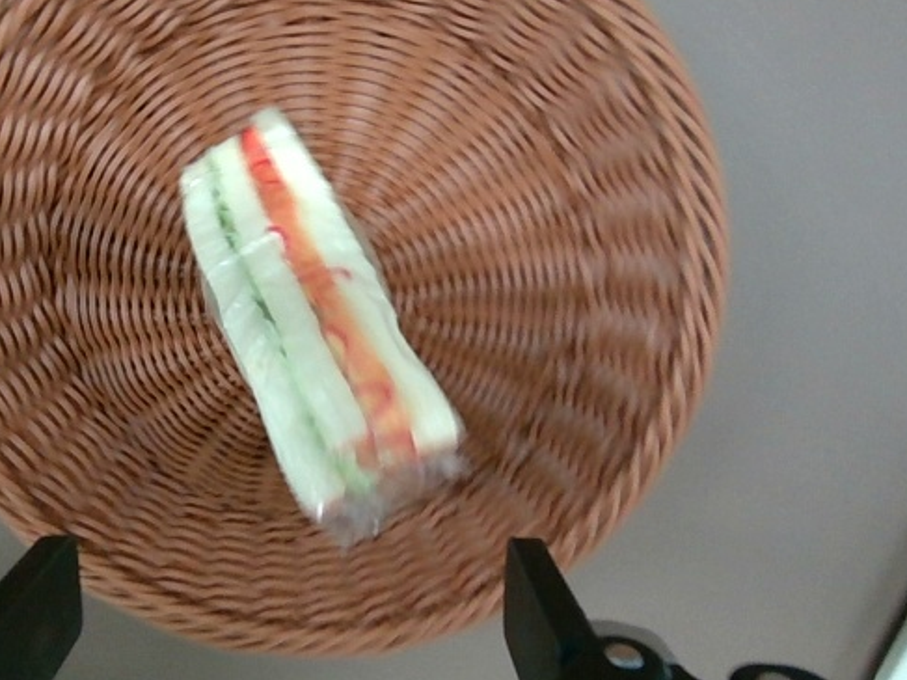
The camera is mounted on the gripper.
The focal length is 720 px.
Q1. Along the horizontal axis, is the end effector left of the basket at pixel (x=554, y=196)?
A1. Yes

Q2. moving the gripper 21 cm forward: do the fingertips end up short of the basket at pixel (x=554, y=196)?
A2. No

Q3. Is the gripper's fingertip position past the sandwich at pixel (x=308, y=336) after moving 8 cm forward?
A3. Yes

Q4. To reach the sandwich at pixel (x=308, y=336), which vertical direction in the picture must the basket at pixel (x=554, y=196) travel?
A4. down

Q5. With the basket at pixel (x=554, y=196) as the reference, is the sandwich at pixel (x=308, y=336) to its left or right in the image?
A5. left

